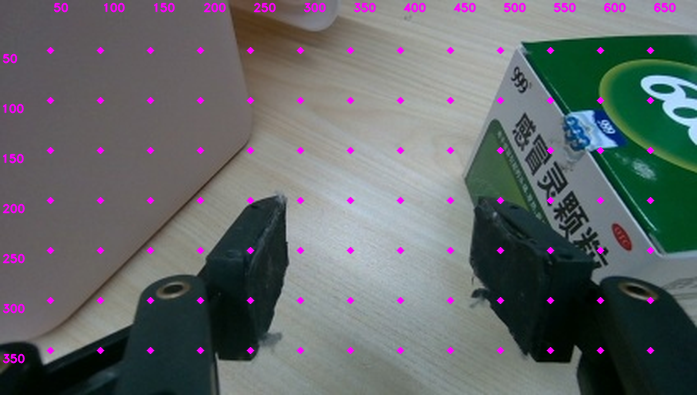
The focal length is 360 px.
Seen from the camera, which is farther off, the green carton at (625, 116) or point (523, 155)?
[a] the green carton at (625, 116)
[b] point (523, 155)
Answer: b
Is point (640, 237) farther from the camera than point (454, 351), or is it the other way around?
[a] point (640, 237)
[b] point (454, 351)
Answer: b
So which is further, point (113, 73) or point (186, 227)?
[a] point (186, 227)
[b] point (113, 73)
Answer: a
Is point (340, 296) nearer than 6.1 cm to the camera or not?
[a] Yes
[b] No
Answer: b
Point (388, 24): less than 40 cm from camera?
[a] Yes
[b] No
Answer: a
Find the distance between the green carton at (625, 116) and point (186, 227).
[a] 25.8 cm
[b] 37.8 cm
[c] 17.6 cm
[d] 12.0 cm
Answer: c
